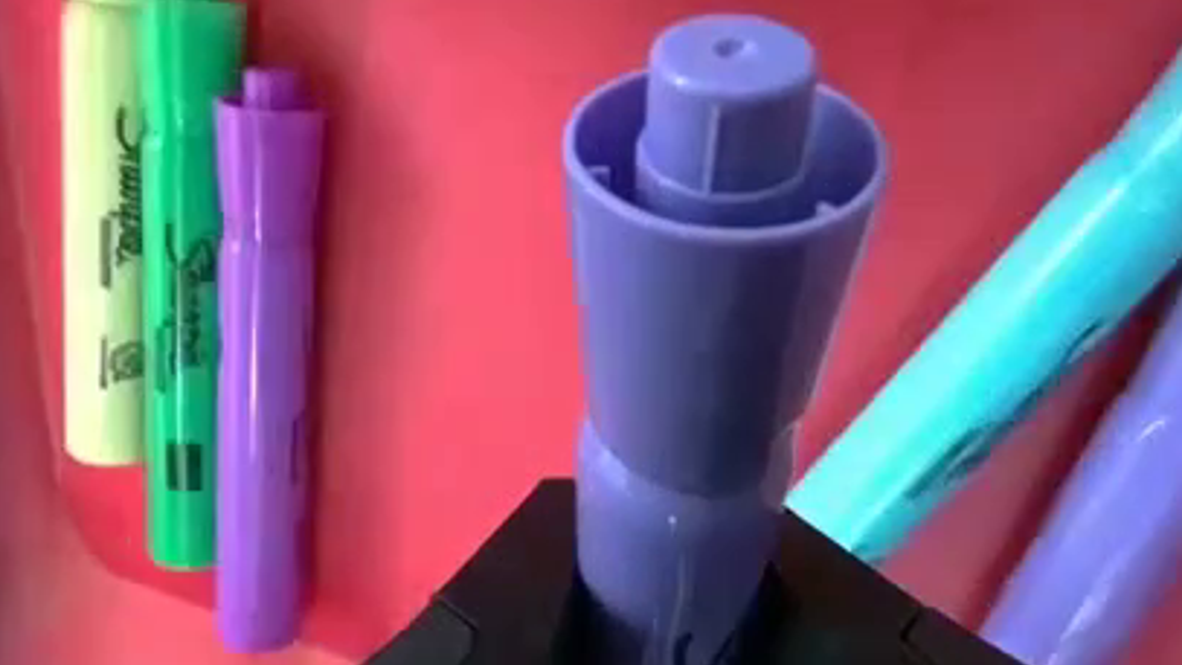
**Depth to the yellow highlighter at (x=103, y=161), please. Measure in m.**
0.177 meters

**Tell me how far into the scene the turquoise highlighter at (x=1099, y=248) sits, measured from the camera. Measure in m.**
0.123 meters

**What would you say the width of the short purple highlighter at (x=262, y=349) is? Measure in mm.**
18 millimeters

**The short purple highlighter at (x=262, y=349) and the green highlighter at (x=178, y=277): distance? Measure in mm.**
21 millimeters

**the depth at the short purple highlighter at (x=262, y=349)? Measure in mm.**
181 millimeters

